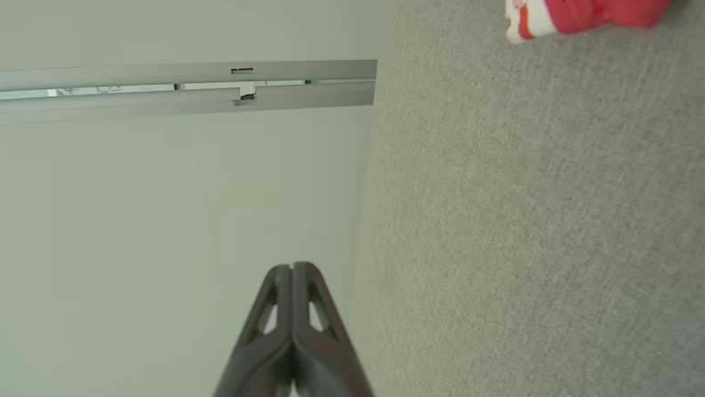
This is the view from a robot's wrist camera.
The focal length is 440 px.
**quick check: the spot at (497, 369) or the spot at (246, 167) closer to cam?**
the spot at (497, 369)

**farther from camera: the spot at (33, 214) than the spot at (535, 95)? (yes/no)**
yes

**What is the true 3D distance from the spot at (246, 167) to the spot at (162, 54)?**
22.7 cm

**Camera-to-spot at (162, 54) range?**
65.5 cm

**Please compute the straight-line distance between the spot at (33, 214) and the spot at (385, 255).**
64.8 cm

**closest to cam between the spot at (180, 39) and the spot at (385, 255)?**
the spot at (385, 255)

